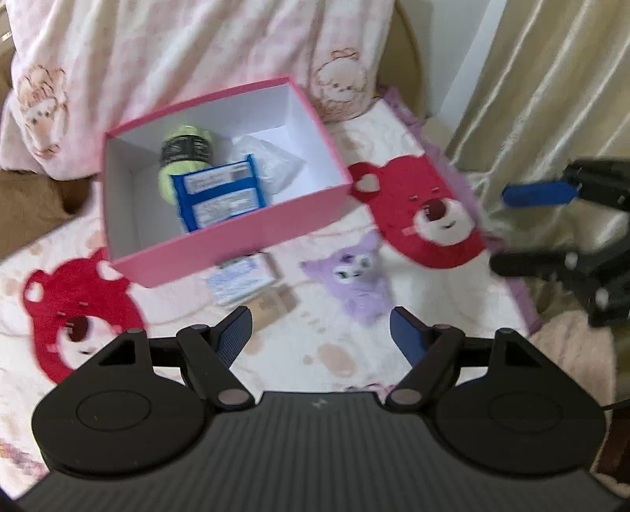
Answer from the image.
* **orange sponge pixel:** No orange sponge visible.
* **Euclidean distance the green yarn ball seen at x=185, y=153 to point x=203, y=159:** 2.7 cm.
* **point x=428, y=402 range from camera:** 5.8 cm.
* **3D distance between point x=408, y=135 and point x=186, y=52:** 39.4 cm.
* **purple plush toy pixel:** x=356, y=279
* **small pale packet pixel:** x=240, y=281
* **blue packet (x, y):** x=219, y=199
